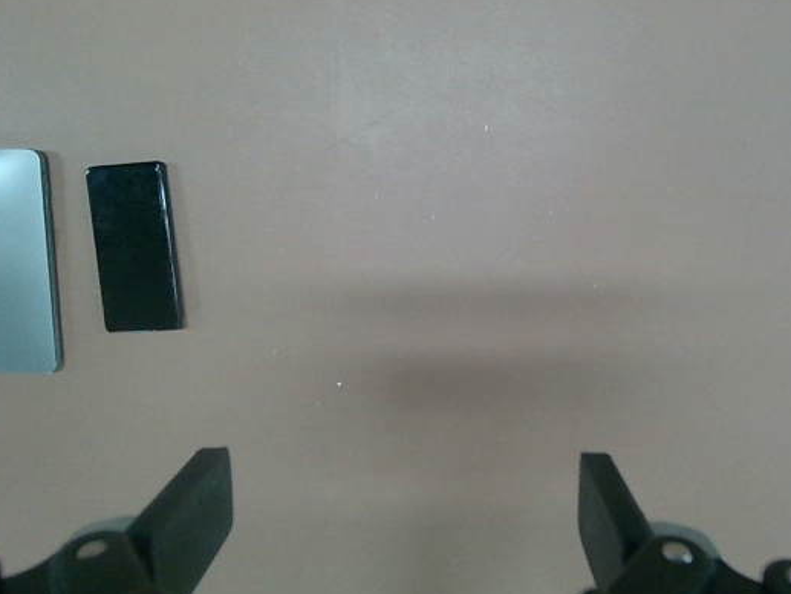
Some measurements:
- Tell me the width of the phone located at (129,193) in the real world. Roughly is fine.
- About 8 cm
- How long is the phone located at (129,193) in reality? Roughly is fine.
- About 16 cm
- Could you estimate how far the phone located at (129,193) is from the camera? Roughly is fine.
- About 54 cm
